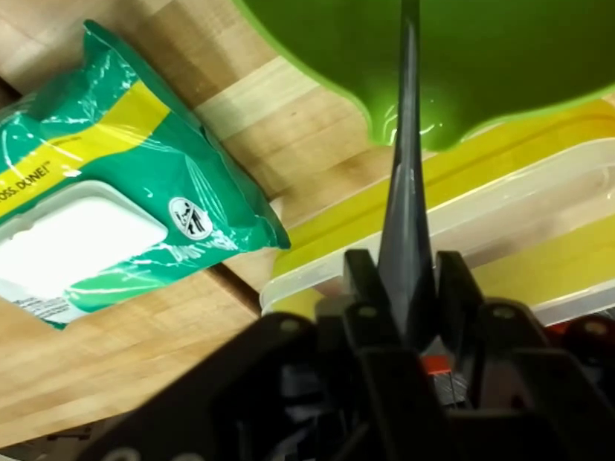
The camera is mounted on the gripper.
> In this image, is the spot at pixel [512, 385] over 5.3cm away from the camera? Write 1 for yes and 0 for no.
1
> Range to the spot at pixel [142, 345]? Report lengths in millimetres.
about 511mm
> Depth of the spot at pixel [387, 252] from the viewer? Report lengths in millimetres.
about 163mm
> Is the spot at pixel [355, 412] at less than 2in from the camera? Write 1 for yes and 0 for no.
0
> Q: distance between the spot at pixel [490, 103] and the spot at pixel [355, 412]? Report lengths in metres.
about 0.147m
